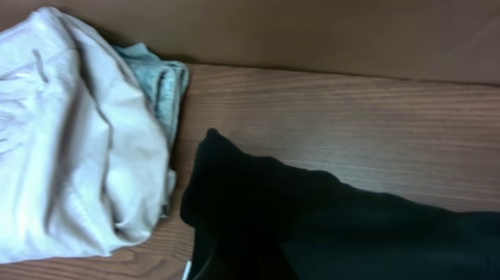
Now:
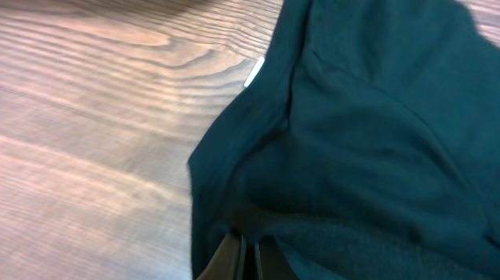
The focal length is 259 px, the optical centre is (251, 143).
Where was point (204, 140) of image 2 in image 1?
out of view
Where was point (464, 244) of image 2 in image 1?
out of view
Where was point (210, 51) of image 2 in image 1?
[162, 260]
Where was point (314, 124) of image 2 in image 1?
out of view
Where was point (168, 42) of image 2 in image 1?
[133, 257]
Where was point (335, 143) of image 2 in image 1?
out of view
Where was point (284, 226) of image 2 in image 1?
out of view
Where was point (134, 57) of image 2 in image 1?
[110, 271]
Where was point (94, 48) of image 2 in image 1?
[82, 268]
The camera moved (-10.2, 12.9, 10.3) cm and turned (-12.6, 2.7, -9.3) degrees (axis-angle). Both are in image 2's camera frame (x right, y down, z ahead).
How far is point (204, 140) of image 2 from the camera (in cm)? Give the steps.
In image 1: out of view, so can't triangulate
Depth by eye: about 21.4 cm
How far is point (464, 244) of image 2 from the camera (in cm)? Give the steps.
In image 1: out of view, so can't triangulate
Depth by eye: about 19.4 cm
